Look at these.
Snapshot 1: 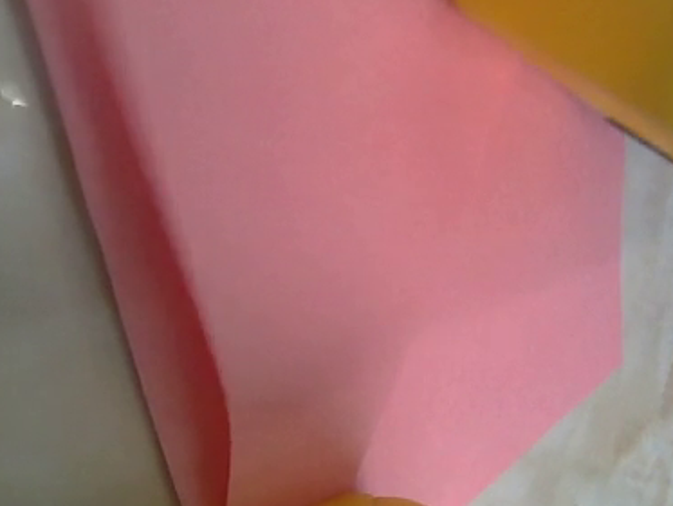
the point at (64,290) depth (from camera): 63 mm
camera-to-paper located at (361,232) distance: 87 mm
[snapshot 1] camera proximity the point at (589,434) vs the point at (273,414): The point at (273,414)
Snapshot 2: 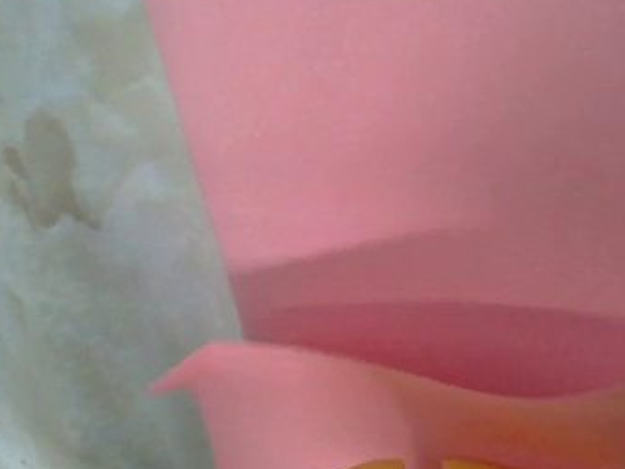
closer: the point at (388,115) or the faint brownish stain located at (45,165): The point at (388,115)
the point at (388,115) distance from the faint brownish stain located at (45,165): 108 mm
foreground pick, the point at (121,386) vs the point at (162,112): The point at (162,112)
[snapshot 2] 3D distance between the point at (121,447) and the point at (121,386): 21 mm
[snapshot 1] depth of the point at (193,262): 72 mm
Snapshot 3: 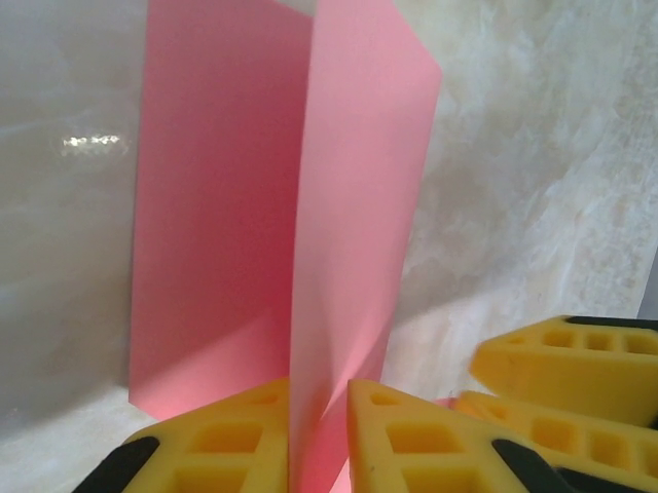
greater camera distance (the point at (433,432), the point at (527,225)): The point at (527,225)
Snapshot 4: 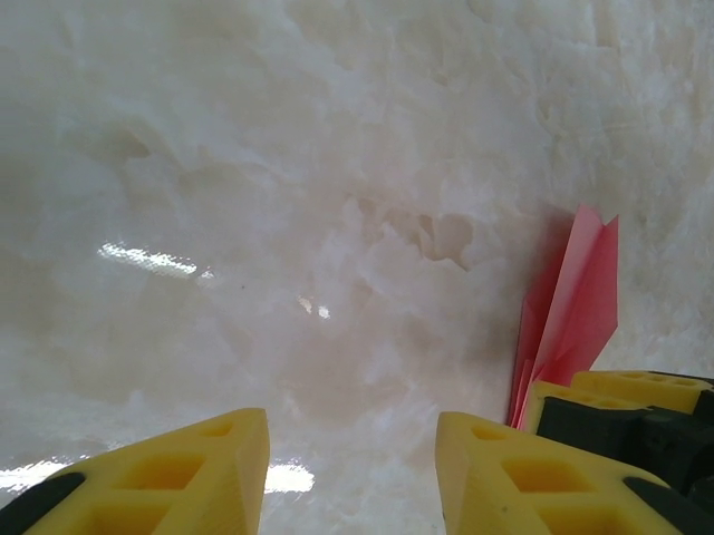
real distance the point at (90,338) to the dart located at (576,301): 275 mm
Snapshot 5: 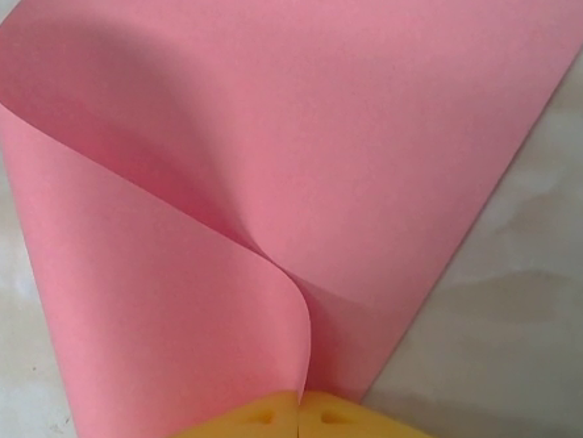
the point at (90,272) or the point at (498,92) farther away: The point at (90,272)
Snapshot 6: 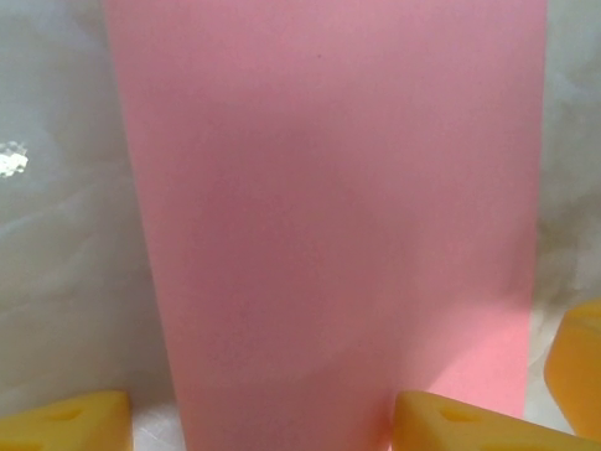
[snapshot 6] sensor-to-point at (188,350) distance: 90 mm
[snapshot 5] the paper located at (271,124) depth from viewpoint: 89 mm
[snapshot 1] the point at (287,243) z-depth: 79 mm
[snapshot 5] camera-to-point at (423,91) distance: 80 mm
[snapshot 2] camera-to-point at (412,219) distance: 92 mm
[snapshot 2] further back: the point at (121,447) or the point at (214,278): The point at (121,447)
